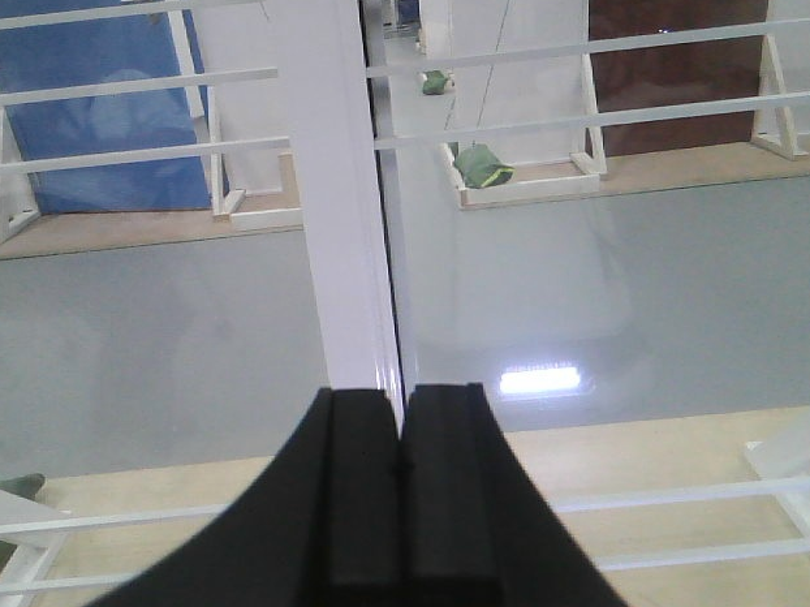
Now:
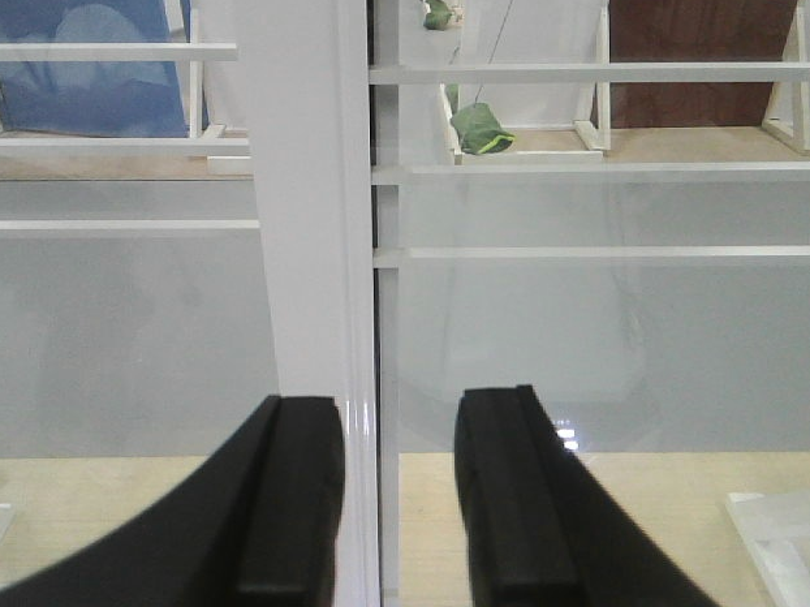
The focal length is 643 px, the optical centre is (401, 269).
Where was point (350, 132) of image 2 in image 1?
[344, 31]
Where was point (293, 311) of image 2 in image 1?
[313, 194]
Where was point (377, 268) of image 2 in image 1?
[376, 153]
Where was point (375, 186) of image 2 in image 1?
[368, 80]
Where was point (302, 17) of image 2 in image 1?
out of view
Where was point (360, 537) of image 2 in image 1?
hidden
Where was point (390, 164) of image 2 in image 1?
[377, 61]
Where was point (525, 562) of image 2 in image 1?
on the gripper
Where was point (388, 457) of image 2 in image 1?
[405, 344]
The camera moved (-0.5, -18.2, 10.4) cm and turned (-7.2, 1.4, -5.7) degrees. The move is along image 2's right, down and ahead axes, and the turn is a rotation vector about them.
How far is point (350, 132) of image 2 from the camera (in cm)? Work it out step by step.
Match in image 1: (344, 31)
Lens distortion: small
With the camera's turn undone = (344, 31) rotated by (7.2, -1.4, 5.7) degrees = (354, -72)
Shift in y = -72 − 132 = -204 px
Pixels from centre = -72 − 269 = -341 px
Depth = (focal length × move down − pixels from centre × move ahead) / shift = (643 × (-18.2) − (-341) × 10.4) / (-204) = (-11702.6 − (-3546.4)) / (-204) = -8156.2 / (-204) = 40.0 cm
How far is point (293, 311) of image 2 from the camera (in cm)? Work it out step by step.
Match in image 1: (313, 194)
Lens distortion: small
With the camera's turn undone = (313, 194) rotated by (7.2, -1.4, 5.7) degrees = (307, 101)
Shift in y = 101 − 311 = -210 px
Pixels from centre = 101 − 269 = -168 px
Depth = (focal length × move down − pixels from centre × move ahead) / shift = (643 × (-18.2) − (-168) × 10.4) / (-210) = (-11702.6 − (-1747.2)) / (-210) = -9955.4 / (-210) = 47.4 cm
